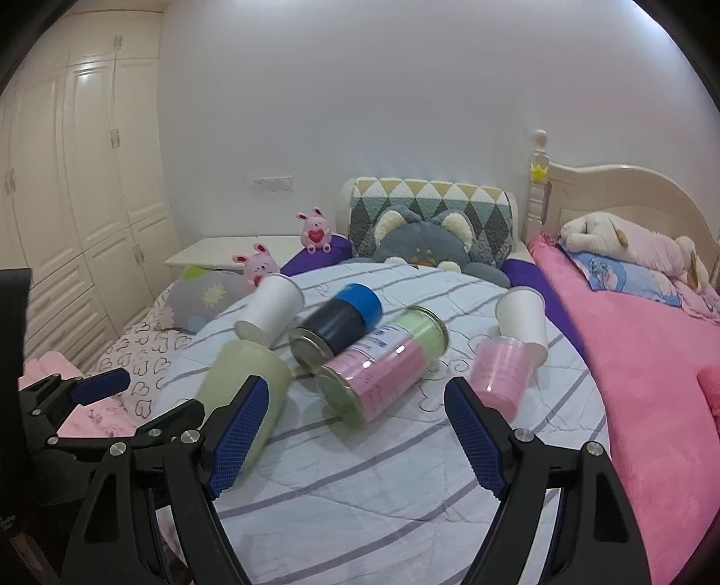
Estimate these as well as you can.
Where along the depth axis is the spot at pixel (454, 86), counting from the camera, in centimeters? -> ~81 centimeters
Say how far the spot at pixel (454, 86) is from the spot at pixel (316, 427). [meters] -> ~1.25 meters
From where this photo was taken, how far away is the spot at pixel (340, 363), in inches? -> ~9 inches
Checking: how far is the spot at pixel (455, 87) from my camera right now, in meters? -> ~0.82 meters
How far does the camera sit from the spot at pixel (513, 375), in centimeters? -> ~21 centimeters
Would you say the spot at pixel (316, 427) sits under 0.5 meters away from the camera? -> Yes
